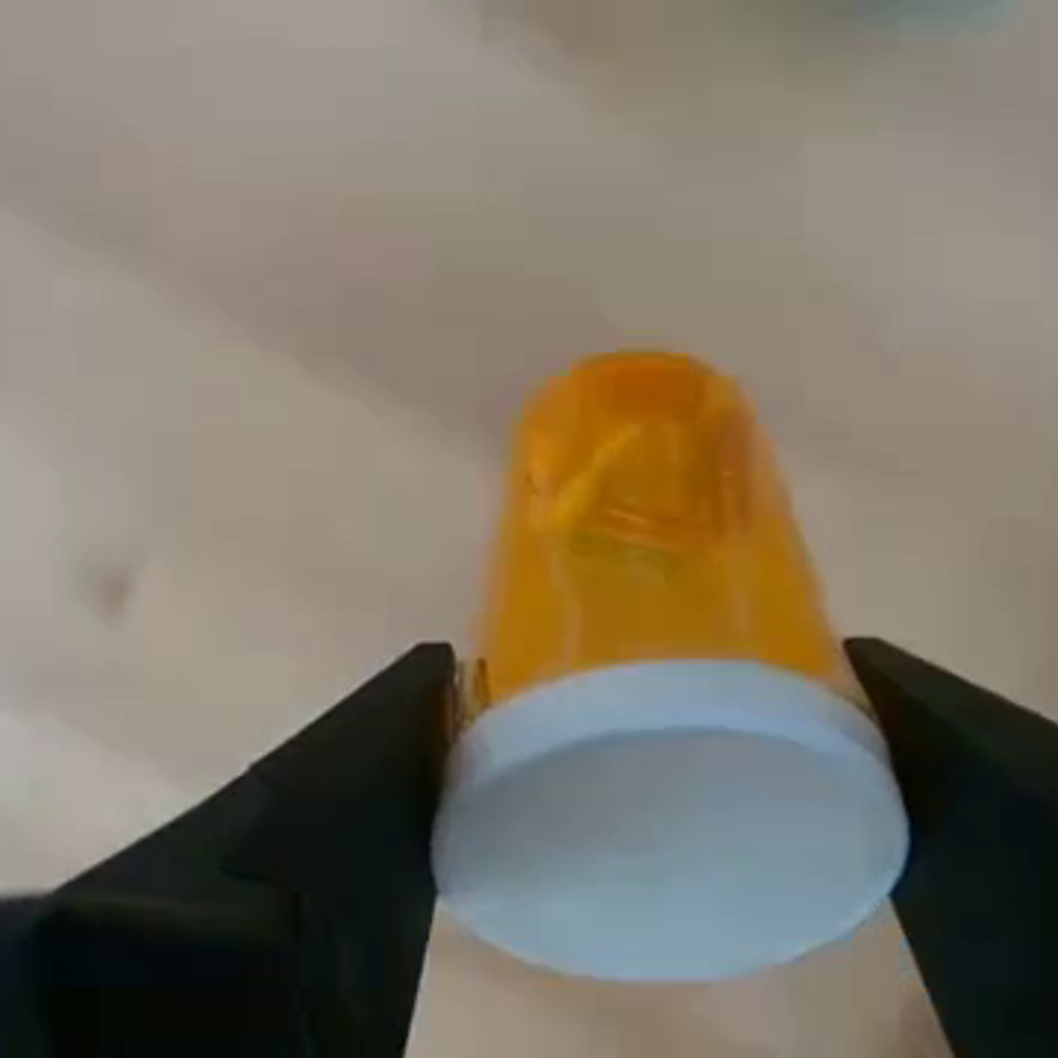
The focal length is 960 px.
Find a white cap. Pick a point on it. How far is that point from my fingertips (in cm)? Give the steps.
Where the fingertips would meet: pixel (660, 689), depth ≈ 10.9 cm
White cap: pixel (671, 836), depth ≈ 8.2 cm
Forward = object depth - fingertip depth = 8.2 - 10.9 = -2.7 cm
Right of the fingertips ≈ -0.2 cm
Down from the fingertips ≈ 0.8 cm
Distance = sqrt(forward^2 + right^2 + down^2) = sqrt((-2.7)^2 + (-0.2)^2 + 0.8^2) = 2.8 cm
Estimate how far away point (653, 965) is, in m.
0.093
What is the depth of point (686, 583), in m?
0.091
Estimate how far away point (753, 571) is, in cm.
9.5
